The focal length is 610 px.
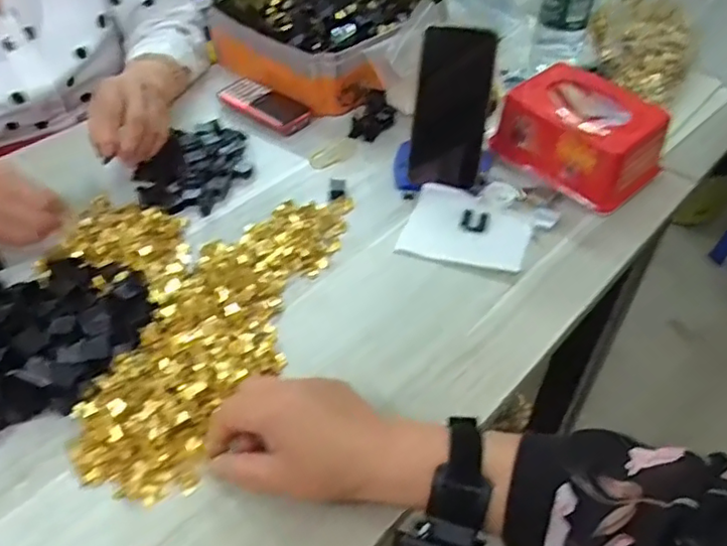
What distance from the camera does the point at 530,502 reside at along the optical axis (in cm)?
39.0

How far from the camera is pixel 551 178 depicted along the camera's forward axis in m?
0.64

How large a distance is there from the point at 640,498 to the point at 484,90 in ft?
1.32

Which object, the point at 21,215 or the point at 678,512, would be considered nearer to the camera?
the point at 678,512

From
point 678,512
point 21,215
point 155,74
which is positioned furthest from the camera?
point 155,74

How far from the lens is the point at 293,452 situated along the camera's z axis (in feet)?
1.29

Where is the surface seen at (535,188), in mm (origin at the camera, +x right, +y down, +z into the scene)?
(182, -89, 648)

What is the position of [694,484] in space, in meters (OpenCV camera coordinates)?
(0.173, 0.110, 0.319)

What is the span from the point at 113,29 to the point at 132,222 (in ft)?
1.19

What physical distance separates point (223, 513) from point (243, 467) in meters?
0.03

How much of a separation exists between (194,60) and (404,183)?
13.73 inches

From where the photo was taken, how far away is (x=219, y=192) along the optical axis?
633 millimetres

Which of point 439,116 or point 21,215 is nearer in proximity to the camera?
point 21,215

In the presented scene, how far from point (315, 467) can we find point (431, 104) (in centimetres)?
38.7

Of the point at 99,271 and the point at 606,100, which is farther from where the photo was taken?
the point at 606,100

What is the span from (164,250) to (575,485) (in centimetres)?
41.9

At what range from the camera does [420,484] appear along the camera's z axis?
1.203 ft

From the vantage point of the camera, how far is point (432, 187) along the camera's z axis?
2.073 ft

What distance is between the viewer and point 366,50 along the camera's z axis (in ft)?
2.38

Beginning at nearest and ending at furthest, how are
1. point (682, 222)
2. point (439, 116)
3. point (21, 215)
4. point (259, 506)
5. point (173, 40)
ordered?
point (259, 506), point (21, 215), point (439, 116), point (173, 40), point (682, 222)

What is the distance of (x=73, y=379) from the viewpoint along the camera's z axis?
1.493ft

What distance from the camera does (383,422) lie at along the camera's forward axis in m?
0.39

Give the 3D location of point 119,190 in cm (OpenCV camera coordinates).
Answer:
(-26.6, -8.9, 66.5)
